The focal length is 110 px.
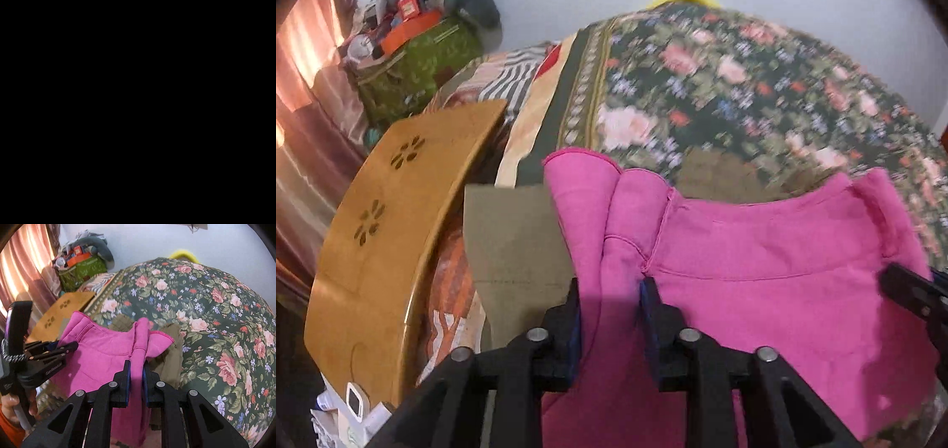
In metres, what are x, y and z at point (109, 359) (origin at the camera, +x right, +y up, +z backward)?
(-0.037, -0.032, -0.152)

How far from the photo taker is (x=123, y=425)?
0.08 m

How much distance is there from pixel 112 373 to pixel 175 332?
0.12 meters

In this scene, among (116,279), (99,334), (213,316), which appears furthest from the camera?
(116,279)

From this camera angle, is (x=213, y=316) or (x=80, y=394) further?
(x=213, y=316)

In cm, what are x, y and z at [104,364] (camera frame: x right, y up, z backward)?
(-4.4, -3.8, -15.0)

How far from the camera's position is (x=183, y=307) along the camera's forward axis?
27.5 cm

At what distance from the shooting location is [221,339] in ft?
0.49

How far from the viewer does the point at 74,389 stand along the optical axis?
139 millimetres

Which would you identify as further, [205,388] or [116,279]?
[116,279]

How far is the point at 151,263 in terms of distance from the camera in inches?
14.35

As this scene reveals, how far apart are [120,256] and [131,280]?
1.08 meters

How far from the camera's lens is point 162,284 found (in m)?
0.31

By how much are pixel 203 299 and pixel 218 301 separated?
2.15 inches

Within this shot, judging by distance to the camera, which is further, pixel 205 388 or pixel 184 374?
pixel 184 374

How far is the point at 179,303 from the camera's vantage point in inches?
11.07

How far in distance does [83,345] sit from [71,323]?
6.4cm

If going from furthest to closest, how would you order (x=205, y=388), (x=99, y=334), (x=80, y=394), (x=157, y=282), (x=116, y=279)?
(x=116, y=279) > (x=157, y=282) > (x=99, y=334) > (x=205, y=388) > (x=80, y=394)

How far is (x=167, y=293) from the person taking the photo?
299mm

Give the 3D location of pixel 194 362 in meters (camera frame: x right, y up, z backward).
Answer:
(0.089, -0.036, -0.138)

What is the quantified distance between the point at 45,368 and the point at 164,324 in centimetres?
27.2

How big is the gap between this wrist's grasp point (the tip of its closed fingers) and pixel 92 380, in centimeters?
7.0

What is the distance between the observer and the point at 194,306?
26.6 cm

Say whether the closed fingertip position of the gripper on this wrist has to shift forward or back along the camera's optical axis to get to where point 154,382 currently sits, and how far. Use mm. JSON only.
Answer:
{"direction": "back", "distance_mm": 48}

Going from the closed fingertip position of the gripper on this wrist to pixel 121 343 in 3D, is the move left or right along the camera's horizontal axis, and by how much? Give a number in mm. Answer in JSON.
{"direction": "left", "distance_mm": 22}

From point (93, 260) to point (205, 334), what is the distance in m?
1.37

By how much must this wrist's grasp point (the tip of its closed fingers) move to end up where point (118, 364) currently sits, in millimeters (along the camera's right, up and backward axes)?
(-24, 1, -14)
